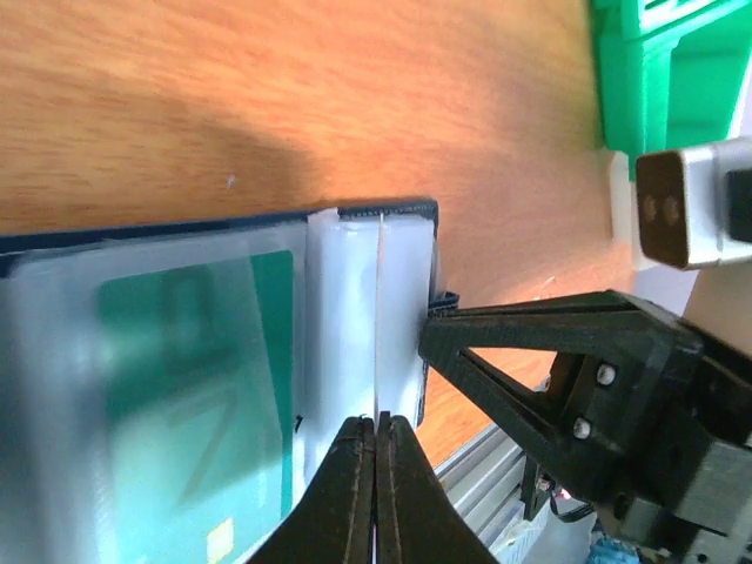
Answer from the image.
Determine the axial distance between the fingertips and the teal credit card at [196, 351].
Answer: 1.7 centimeters
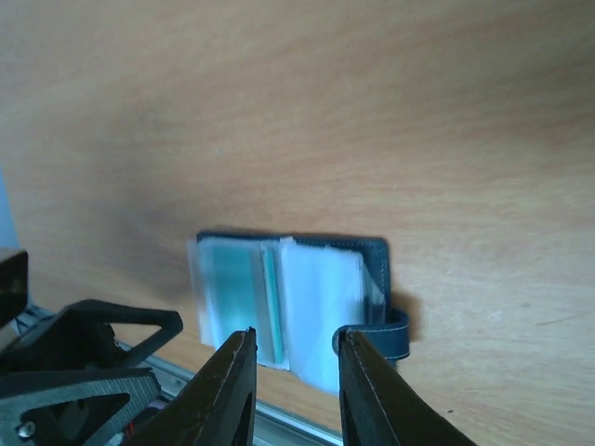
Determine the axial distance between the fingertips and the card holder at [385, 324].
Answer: 8.3 centimeters
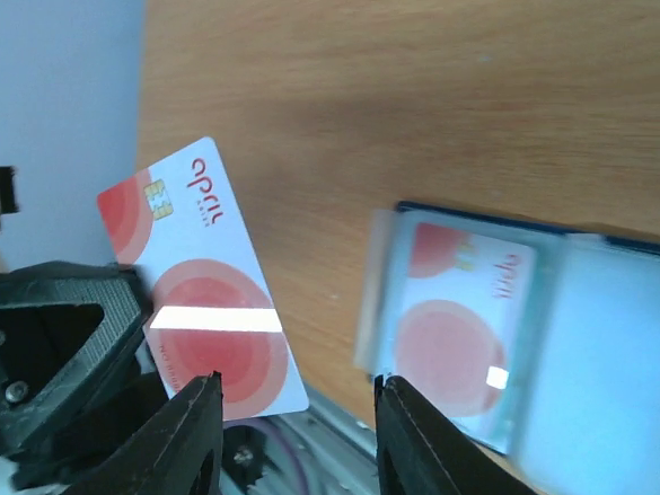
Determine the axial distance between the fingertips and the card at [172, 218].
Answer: 5.6 centimeters
